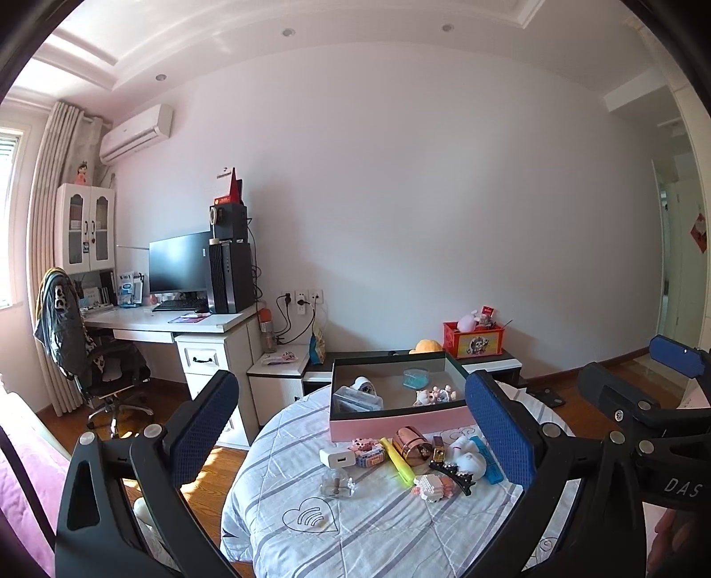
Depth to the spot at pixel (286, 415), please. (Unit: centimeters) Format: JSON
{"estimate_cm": 48.8}
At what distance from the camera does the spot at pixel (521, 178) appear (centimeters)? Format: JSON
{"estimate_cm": 147.1}
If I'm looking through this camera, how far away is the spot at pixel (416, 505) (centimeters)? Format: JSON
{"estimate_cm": 26.2}
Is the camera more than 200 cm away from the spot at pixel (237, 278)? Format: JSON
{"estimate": false}
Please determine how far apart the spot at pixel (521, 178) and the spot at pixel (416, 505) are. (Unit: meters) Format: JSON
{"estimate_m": 1.927}
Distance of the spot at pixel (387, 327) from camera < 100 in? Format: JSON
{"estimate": true}
